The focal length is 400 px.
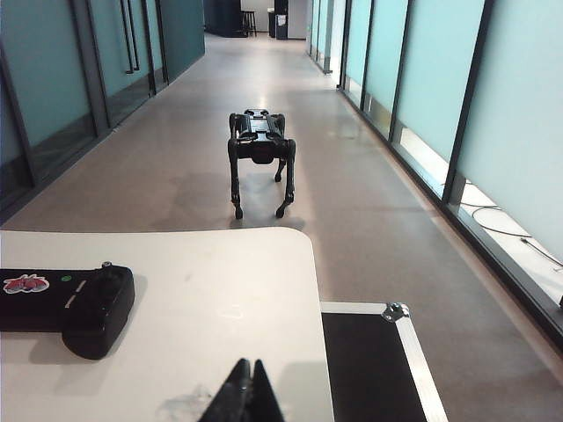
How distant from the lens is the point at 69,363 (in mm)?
373

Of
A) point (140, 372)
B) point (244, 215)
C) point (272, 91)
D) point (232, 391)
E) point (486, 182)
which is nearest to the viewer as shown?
point (232, 391)

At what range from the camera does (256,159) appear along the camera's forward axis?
186.7 cm

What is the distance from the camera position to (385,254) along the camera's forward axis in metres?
1.821

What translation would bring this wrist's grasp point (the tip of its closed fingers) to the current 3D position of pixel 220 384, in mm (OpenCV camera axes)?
(-50, 119, 262)

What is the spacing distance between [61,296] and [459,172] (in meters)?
2.018

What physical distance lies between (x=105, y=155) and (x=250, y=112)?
1219mm

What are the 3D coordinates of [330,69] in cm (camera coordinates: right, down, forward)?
(61.0, -196.7, 559.9)

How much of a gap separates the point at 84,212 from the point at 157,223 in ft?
1.354

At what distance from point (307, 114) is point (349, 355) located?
3.594 m

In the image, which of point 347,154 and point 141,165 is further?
point 347,154

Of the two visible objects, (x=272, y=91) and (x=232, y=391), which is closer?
(x=232, y=391)

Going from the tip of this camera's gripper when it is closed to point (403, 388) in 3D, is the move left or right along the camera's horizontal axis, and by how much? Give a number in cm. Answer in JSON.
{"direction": "right", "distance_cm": 17.9}

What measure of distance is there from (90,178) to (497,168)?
2246 mm

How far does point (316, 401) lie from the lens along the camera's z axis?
0.345 metres

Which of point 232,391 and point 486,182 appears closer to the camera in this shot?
point 232,391

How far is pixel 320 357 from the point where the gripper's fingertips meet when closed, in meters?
0.314

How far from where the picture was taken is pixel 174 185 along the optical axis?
242.1 centimetres

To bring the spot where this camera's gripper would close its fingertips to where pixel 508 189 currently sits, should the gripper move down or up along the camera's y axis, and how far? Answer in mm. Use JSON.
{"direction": "up", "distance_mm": 121}

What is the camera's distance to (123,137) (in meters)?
3.197

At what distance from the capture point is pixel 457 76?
2.059m

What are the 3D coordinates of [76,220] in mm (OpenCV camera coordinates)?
(-1050, 52, 2013)

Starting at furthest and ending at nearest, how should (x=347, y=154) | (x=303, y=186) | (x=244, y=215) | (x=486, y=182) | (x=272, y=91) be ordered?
(x=272, y=91)
(x=347, y=154)
(x=303, y=186)
(x=244, y=215)
(x=486, y=182)

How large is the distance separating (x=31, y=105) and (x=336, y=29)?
3926 mm

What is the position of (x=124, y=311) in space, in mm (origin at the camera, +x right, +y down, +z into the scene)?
(-167, 105, 413)

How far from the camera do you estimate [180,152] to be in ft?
9.667

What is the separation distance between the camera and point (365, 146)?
3.205 meters
